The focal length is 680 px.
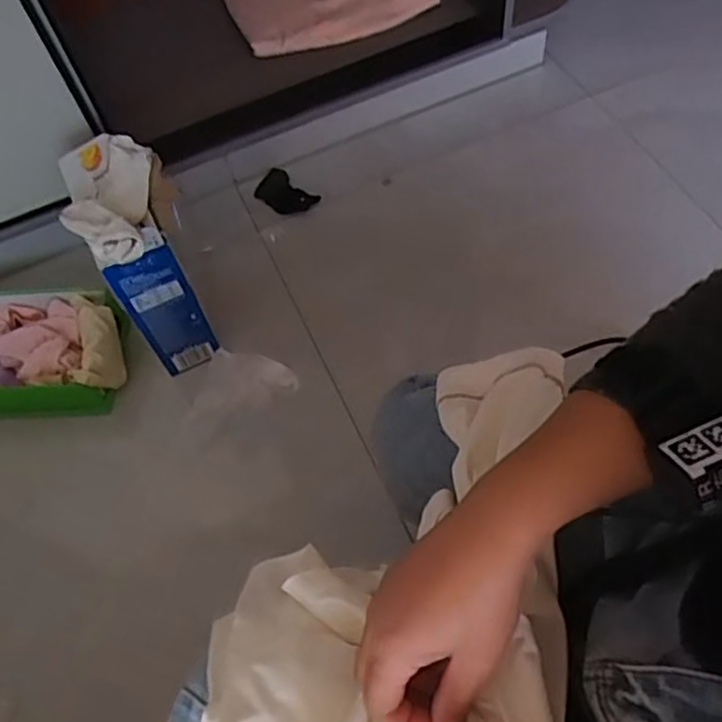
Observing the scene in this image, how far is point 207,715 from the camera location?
0.43 metres

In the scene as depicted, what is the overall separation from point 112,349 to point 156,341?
0.09 m

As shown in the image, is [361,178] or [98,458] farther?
[361,178]

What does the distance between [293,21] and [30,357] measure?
99.3cm

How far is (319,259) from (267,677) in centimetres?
115.8

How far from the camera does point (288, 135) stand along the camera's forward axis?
159.7cm

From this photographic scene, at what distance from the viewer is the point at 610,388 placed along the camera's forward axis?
366mm

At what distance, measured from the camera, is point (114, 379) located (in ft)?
4.14

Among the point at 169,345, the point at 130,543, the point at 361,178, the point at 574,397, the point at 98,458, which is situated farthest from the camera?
the point at 361,178

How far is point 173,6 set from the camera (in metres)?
1.69

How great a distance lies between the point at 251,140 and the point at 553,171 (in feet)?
2.38

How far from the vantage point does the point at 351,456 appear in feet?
4.13

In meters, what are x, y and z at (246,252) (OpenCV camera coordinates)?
(-0.247, -0.234, 1.468)

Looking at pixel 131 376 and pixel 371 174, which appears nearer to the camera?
pixel 131 376

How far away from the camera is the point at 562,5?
5.664 ft

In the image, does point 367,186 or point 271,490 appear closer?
point 271,490

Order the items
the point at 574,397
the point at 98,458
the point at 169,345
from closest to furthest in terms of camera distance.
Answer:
the point at 574,397 → the point at 169,345 → the point at 98,458

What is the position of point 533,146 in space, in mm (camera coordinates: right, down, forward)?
(418, -519, 1651)

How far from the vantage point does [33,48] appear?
1.15m

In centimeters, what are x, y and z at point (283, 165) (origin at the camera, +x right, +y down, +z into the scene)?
(-18.4, -46.3, 161.3)

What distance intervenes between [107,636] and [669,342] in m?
0.99

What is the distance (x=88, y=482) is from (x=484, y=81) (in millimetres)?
1308

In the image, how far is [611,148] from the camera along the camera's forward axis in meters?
1.68
